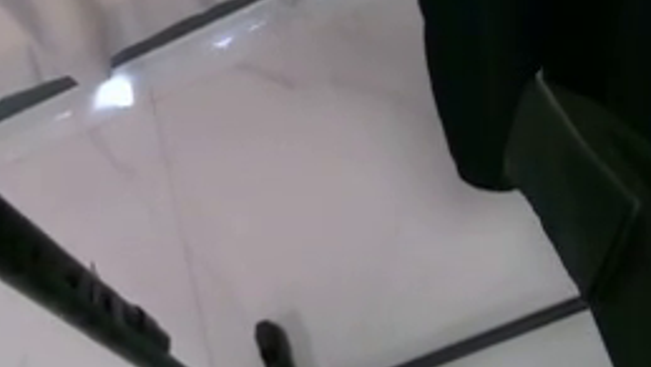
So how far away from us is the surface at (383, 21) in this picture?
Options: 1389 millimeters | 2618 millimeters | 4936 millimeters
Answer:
1389 millimeters
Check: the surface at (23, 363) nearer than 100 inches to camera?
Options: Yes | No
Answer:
Yes
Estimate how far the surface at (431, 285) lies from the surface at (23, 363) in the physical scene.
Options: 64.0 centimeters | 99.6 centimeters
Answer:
64.0 centimeters
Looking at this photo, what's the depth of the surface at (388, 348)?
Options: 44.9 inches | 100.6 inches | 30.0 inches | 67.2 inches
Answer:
44.9 inches
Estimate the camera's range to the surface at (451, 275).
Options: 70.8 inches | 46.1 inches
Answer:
46.1 inches
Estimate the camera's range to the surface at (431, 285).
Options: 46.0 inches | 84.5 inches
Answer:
46.0 inches
